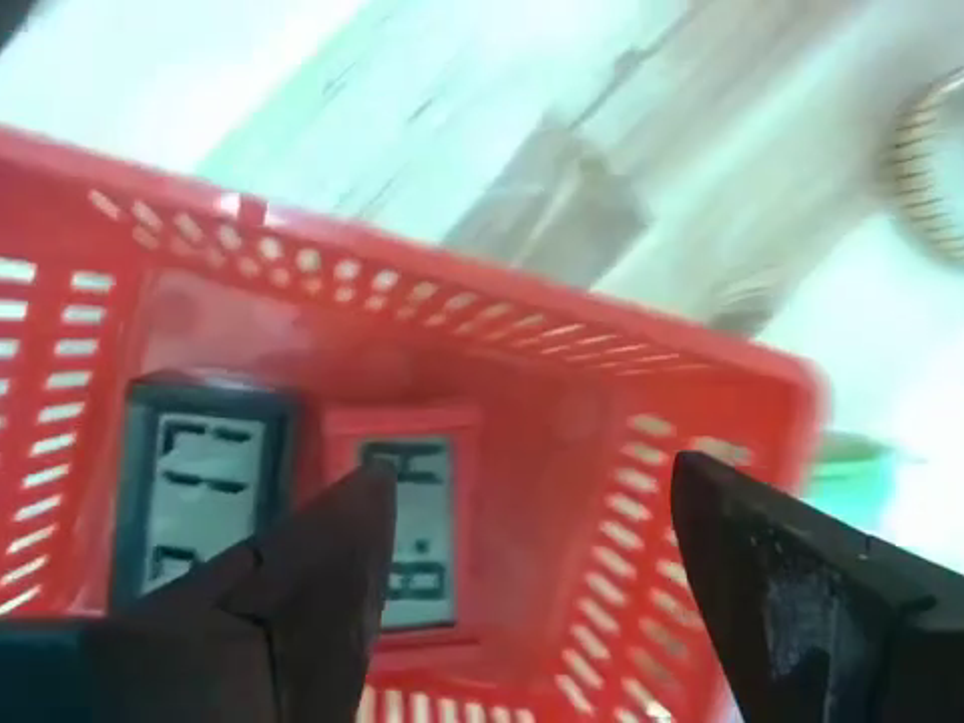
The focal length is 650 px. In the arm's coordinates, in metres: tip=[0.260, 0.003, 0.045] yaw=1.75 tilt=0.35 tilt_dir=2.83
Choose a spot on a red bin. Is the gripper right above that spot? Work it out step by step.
Red bin: at (17, 302)
Where the gripper would land: (487, 436)
Gap right in the image ≈ -0.089 m
Gap up in the image ≈ 0.030 m
Image right, in the arm's axes = (cos(yaw), sin(yaw)) = (cos(1.75), sin(1.75)) = (-0.178, 0.984)
Image up, in the arm's axes = (-sin(yaw), cos(yaw)) = (-0.984, -0.178)
Move = gap right * image right + gap up * image up = -0.089 * (-0.178, 0.984) + 0.030 * (-0.984, -0.178) = (-0.014, -0.093) m
Goal = tip + move = (0.260, 0.003) + (-0.014, -0.093) = (0.246, -0.090) m
Distance to move = sqrt((-0.014)^2 + (-0.093)^2) = 0.094 m
Lined up (within 0.02 m)? 0.094 >= 0.02, so no
